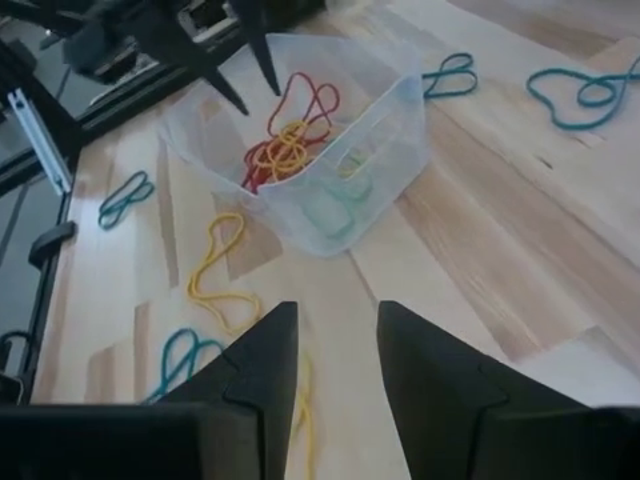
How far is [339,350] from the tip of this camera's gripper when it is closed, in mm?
153

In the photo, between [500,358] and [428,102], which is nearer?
[500,358]

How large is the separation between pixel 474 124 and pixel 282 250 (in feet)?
0.570

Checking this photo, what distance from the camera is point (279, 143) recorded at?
39.9cm

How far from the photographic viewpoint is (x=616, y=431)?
0.126ft

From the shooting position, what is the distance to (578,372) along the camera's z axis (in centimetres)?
20.3

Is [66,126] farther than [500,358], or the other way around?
[66,126]

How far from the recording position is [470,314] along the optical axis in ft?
0.788

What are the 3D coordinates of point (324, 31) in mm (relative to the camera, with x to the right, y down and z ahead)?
(5, -262, 546)

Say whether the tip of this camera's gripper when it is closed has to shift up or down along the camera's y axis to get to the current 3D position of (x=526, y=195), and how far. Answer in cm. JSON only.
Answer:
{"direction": "up", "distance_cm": 4.7}

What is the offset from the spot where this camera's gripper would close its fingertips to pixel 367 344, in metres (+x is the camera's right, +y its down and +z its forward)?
(0.022, 0.041, 0.142)

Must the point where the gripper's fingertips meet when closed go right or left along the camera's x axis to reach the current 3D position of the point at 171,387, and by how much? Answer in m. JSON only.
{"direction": "left", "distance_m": 0.104}

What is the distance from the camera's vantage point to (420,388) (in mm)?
79

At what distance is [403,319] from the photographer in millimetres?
95

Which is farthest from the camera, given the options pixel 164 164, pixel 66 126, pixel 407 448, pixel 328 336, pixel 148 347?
pixel 66 126

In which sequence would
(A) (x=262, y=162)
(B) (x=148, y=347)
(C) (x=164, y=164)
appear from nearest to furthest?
(B) (x=148, y=347) < (A) (x=262, y=162) < (C) (x=164, y=164)

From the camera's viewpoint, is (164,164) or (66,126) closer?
(164,164)

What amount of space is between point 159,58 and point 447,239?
21.9 centimetres

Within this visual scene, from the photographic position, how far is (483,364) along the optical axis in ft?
0.239

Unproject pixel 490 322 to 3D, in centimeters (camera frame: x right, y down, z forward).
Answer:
(9.0, 4.4, 23.4)

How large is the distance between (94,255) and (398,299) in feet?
1.043

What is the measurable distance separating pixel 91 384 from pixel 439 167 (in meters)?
0.303

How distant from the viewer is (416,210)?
0.302m

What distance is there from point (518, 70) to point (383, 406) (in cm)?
28.6

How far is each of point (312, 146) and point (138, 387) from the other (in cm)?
24.3

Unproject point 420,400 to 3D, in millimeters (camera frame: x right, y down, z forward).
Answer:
(18, 29, 79)

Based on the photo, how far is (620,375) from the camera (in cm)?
19.7
